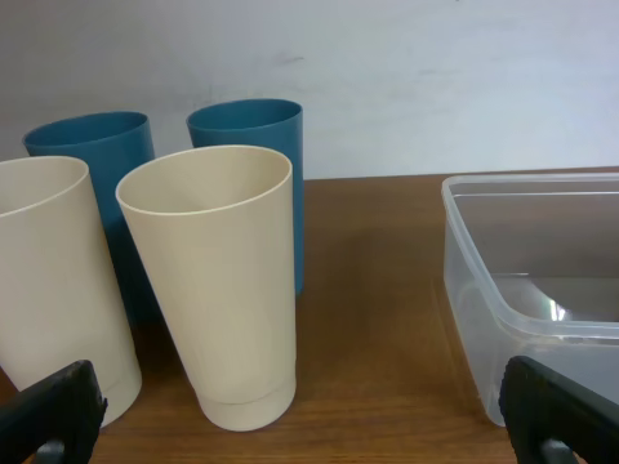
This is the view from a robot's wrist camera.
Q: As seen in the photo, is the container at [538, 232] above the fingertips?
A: yes
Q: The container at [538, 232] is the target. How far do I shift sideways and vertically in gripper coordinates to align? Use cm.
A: right by 20.5, down by 8.9
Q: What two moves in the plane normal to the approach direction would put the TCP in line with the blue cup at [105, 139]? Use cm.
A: left by 13.6, up by 0.5
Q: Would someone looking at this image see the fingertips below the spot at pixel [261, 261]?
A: yes
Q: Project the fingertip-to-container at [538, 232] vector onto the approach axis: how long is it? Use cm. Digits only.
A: 26.0
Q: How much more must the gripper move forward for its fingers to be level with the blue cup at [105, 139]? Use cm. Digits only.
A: 21.0
